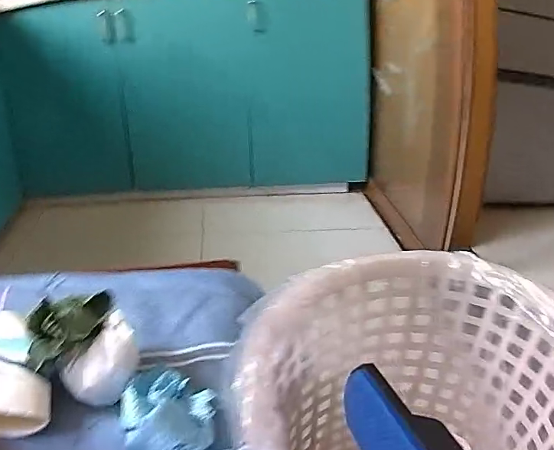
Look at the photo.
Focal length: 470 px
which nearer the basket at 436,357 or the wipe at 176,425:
wipe
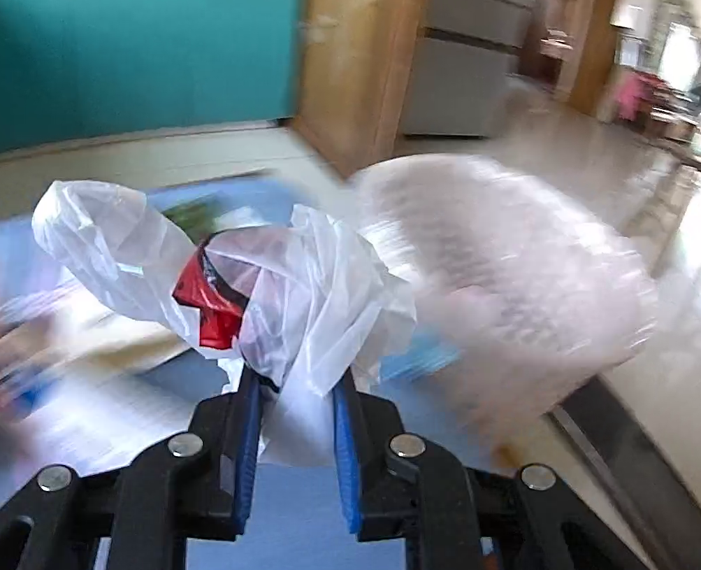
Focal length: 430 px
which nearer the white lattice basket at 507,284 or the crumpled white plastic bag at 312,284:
crumpled white plastic bag
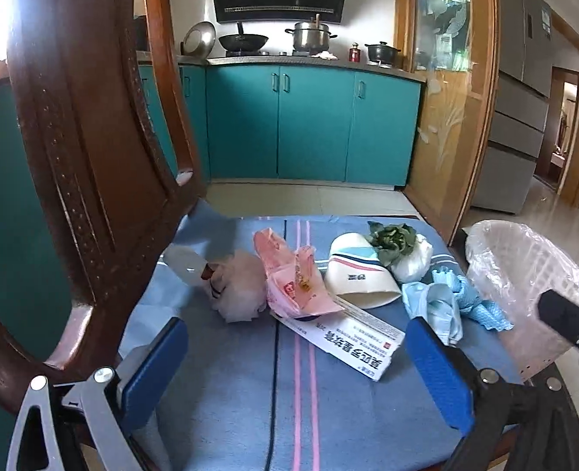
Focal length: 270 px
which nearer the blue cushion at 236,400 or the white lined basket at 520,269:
blue cushion
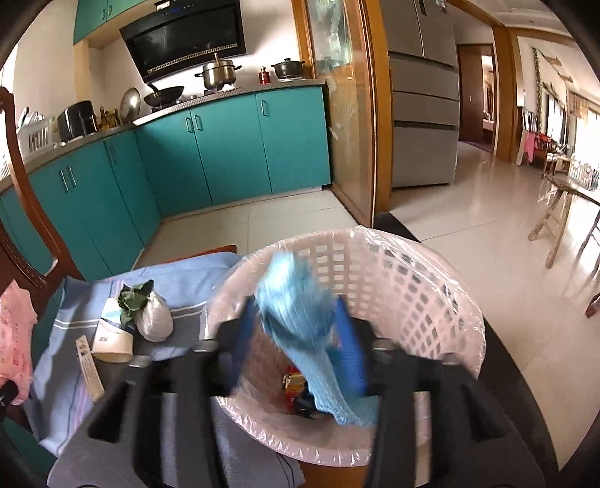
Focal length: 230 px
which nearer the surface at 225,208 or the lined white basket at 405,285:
lined white basket at 405,285
